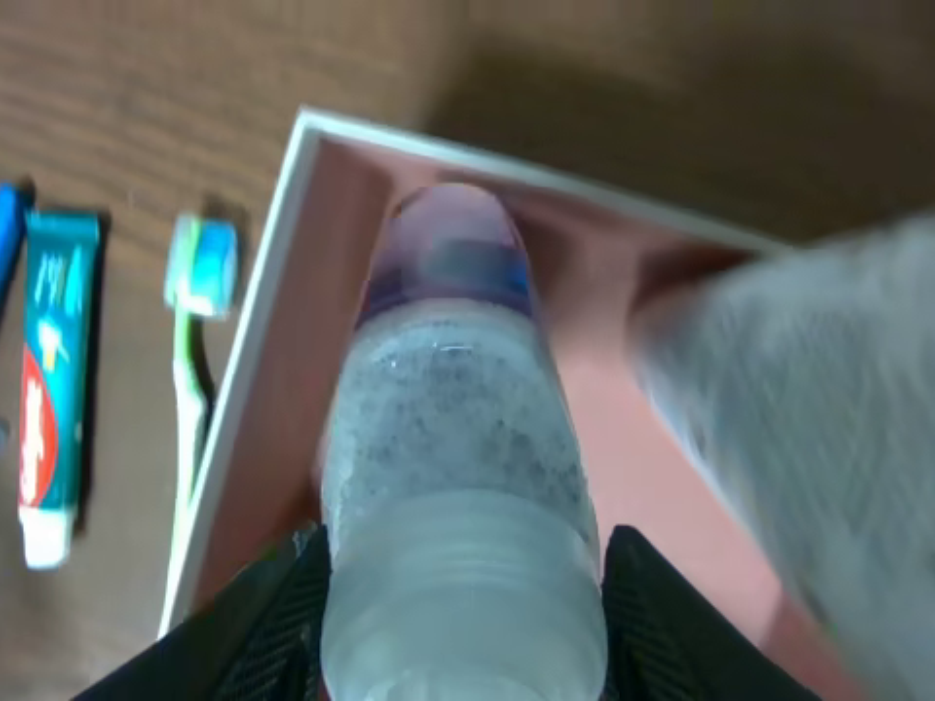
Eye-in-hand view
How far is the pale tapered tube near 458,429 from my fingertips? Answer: The gap is 0.027m.
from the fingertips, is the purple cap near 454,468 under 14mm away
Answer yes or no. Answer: No.
